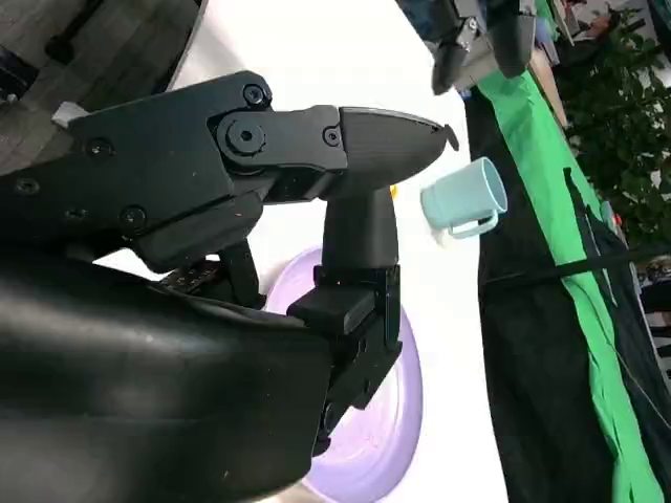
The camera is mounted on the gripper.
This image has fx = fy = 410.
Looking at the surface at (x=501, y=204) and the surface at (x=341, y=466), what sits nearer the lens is the surface at (x=341, y=466).
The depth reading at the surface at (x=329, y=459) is 10.6 in.
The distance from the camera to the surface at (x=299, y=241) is 12.9 in.
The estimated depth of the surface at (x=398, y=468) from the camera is 11.9 in.
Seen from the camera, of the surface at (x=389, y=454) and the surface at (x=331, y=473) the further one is the surface at (x=389, y=454).
